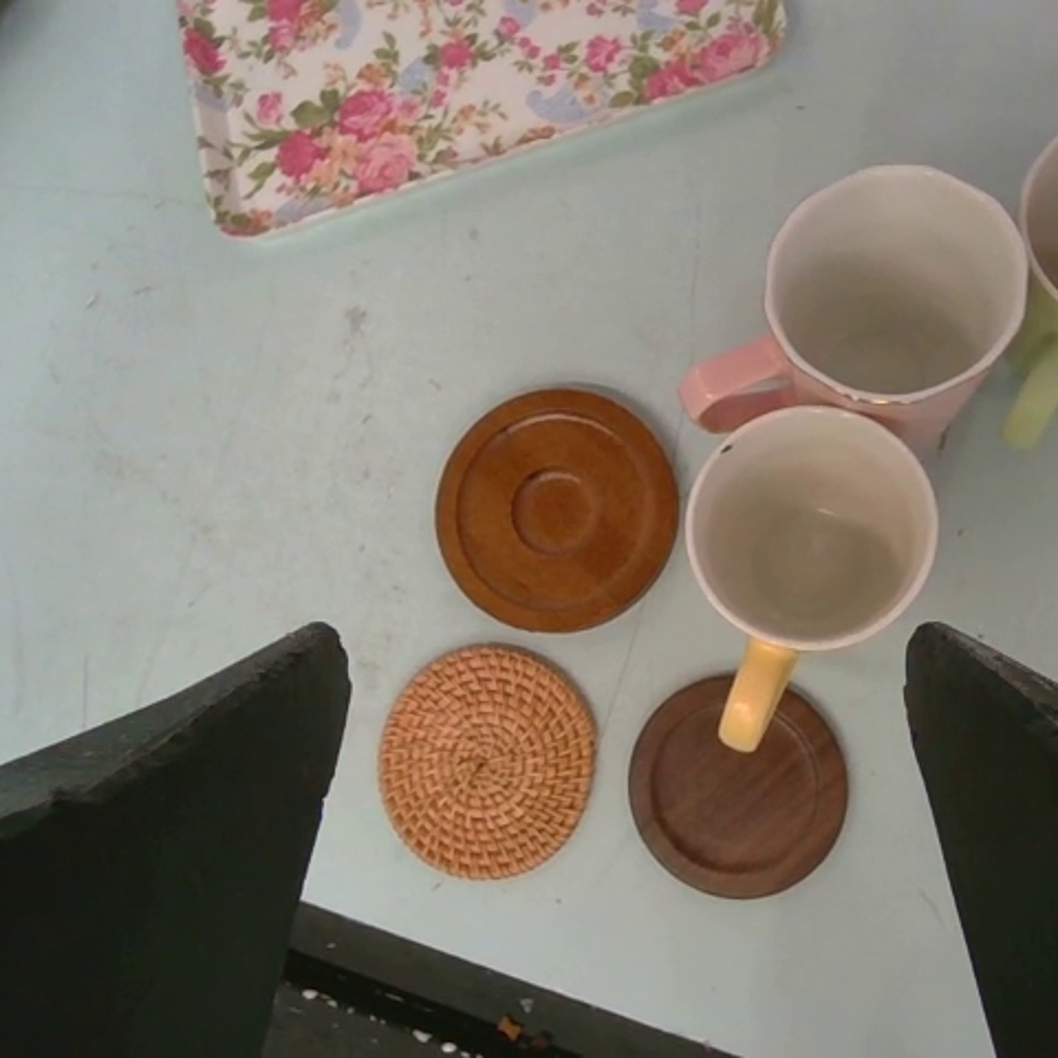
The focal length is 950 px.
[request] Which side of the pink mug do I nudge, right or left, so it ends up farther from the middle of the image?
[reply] Left
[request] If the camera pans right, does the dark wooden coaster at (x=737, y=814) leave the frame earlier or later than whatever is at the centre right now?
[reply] Later
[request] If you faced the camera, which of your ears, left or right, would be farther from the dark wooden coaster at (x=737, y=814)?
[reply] Right
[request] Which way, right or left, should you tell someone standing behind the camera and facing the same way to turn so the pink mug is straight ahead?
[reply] Right
